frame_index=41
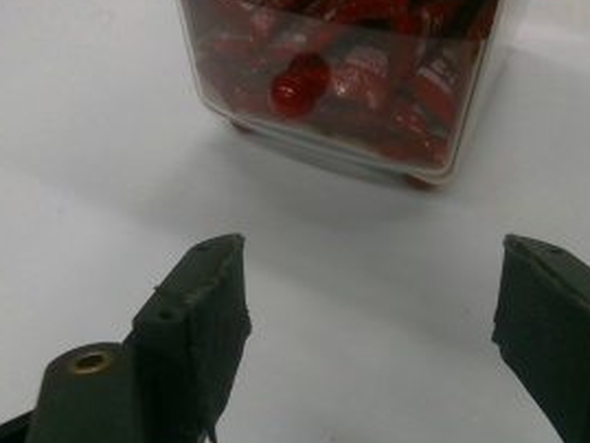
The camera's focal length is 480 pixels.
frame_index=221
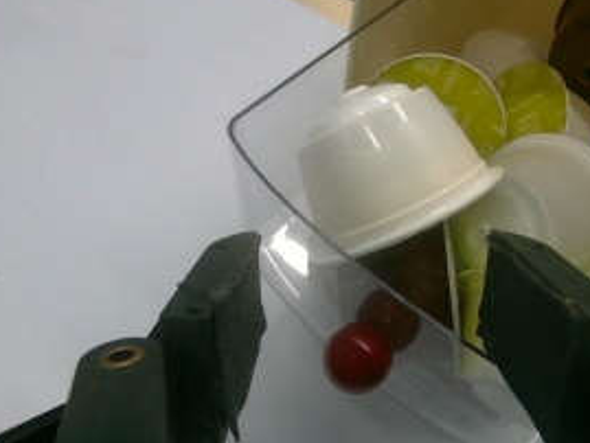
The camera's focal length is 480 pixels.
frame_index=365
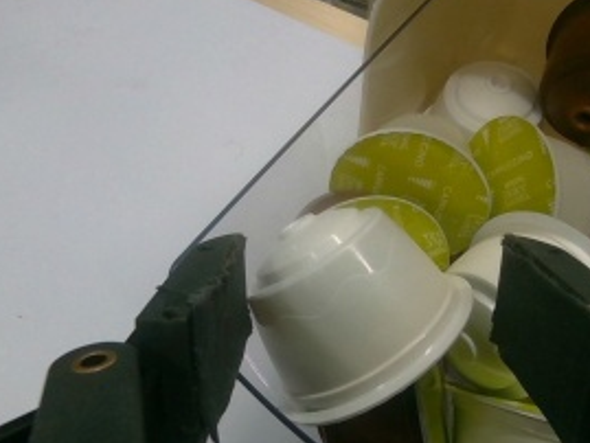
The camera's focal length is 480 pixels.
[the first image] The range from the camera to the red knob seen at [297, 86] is 17.0 cm.
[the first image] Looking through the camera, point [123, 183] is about 22.9 cm away.
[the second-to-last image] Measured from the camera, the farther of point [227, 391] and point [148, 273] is point [148, 273].
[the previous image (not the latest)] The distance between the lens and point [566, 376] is 6.8 cm.
